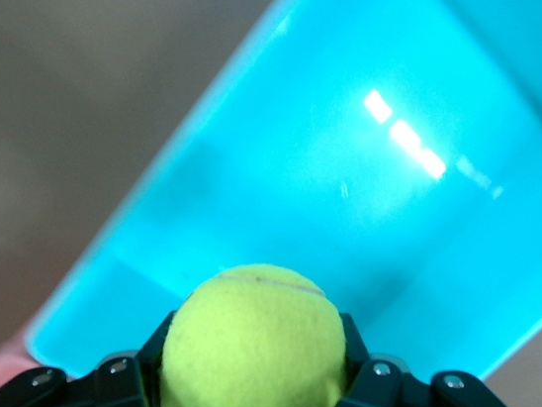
Question: Tell which is farther away: the spot at pixel (57, 64) or the tennis ball at pixel (254, 349).
Answer: spot at pixel (57, 64)

Question: Report the point-to-point distance between the tennis ball at pixel (254, 349) and the spot at pixel (30, 267). (Unit: m) Just the number.
Answer: 0.253

Question: For this image, determine the depth of the spot at pixel (236, 68). (Unit: m) Just the number.
Answer: 0.268

